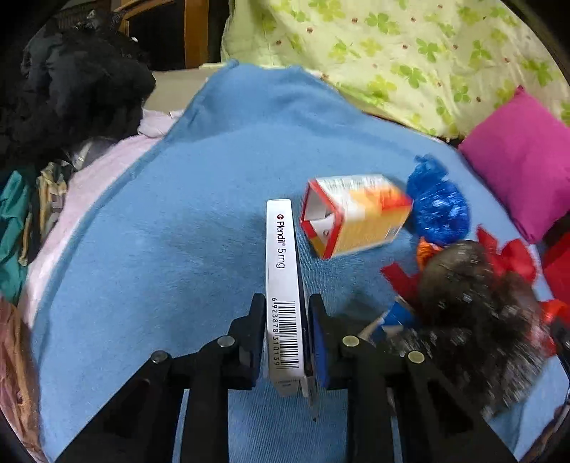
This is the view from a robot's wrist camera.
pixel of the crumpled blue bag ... (436, 203)
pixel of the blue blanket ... (177, 232)
